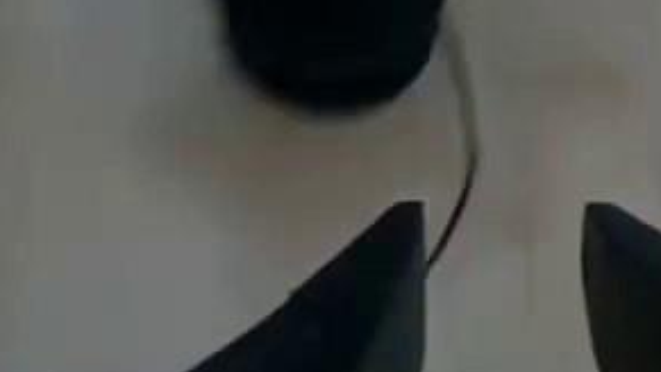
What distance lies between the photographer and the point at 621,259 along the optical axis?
8.3 centimetres

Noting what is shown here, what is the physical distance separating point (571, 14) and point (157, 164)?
139 millimetres

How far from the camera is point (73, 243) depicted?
22.2cm

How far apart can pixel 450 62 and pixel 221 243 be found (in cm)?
8.9

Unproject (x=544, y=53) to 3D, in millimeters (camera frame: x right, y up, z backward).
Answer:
(69, 43, -231)

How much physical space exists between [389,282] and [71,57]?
186 mm

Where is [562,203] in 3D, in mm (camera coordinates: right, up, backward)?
(70, -5, -218)

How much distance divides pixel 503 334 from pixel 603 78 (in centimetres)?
8.8

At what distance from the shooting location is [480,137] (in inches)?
8.83

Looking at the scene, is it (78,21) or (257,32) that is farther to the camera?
(78,21)

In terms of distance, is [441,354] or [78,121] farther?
[78,121]

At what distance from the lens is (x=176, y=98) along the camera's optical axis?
23.2cm

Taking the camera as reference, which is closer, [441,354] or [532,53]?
[441,354]

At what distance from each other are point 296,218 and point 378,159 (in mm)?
30

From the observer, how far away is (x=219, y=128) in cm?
22.9

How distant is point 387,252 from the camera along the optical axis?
3.46 inches

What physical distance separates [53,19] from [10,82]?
0.024 m

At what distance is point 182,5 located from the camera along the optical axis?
240 mm

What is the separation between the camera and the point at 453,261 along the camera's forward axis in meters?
0.215

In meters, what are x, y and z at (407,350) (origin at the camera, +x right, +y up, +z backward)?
(0.009, -0.018, -0.083)

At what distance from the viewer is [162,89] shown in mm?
233
